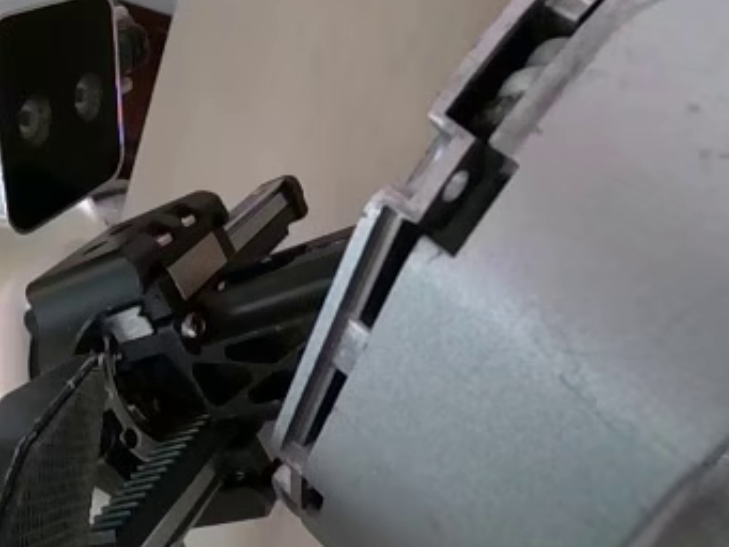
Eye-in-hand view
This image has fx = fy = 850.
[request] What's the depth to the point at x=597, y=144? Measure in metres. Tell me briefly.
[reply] Roughly 0.070 metres.
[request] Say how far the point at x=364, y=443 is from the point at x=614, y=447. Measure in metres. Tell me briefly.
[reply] Approximately 0.024 metres.
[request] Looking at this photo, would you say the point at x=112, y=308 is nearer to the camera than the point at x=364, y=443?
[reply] no
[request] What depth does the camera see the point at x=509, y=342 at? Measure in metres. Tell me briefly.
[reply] It's about 0.071 metres away.
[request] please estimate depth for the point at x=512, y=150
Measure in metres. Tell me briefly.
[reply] Somewhere near 0.072 metres.
